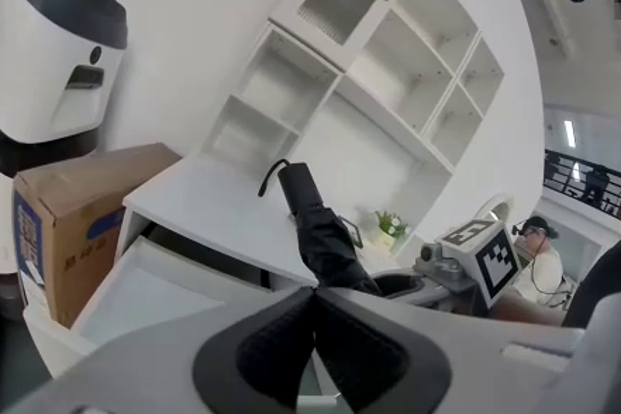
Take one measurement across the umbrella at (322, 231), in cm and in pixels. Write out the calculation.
True size ~ 4.6 cm
Edges: (298, 245), (342, 221)
Size in the image = sqrt((342 - 298)**2 + (245 - 221)**2) = 50 px
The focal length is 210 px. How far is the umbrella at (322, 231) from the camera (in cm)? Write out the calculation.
Distance from the camera = focal length * true size / size in the image = 210 * 4.6 / 50 = 19.3 cm
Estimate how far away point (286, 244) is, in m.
0.543
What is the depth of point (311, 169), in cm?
102.4
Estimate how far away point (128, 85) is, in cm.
69.6
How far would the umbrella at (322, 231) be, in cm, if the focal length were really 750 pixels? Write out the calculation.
Distance from the camera = focal length * true size / size in the image = 750 * 4.6 / 50 = 69.0 cm
